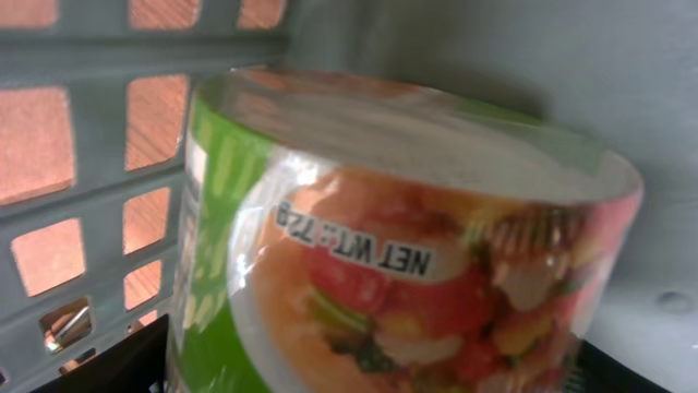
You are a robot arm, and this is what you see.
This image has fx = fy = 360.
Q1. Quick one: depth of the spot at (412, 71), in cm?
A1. 9.2 cm

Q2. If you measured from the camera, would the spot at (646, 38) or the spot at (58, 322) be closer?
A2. the spot at (646, 38)

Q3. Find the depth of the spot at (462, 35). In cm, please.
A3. 8.2 cm

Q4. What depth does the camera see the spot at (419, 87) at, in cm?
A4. 9.3 cm

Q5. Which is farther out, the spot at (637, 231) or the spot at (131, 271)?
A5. the spot at (131, 271)

